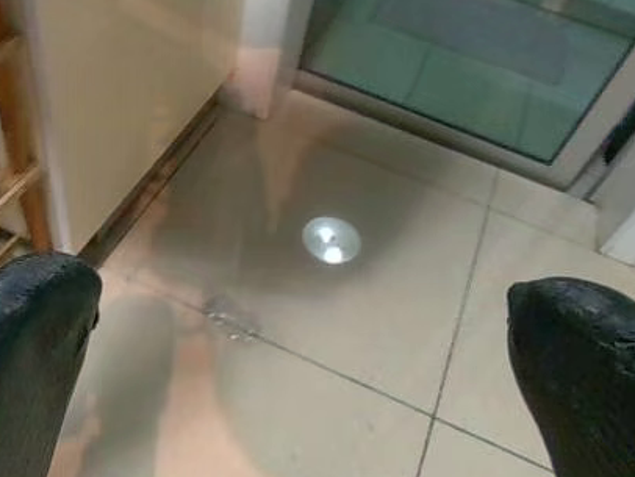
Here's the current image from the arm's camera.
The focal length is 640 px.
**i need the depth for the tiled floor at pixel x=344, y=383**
Somewhere near 91.5 cm.

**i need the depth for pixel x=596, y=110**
Somewhere near 118.7 cm.

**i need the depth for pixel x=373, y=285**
Somewhere near 103.0 cm.

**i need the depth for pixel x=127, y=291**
Somewhere near 94.6 cm.

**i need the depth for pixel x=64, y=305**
Somewhere near 8.4 cm.

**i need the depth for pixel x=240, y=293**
Somewhere near 97.8 cm.

